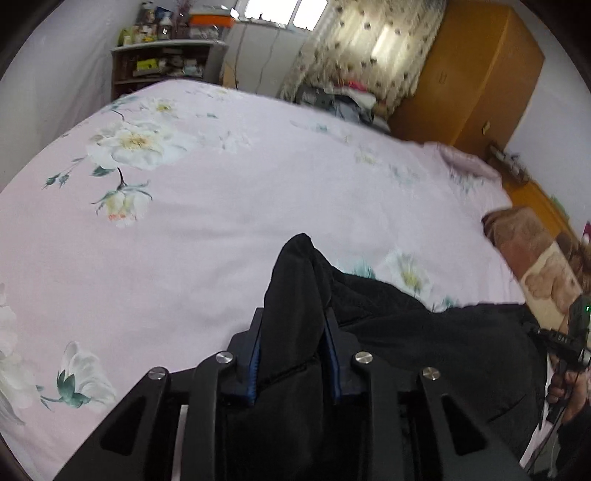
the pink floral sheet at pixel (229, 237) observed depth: 10 inches
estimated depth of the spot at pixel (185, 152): 13 inches
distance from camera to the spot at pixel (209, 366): 3 inches
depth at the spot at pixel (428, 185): 27 inches
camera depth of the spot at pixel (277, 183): 15 inches
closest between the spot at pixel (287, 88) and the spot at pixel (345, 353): the spot at pixel (345, 353)
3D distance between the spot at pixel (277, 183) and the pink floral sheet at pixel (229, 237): 6 inches
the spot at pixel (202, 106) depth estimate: 20 inches
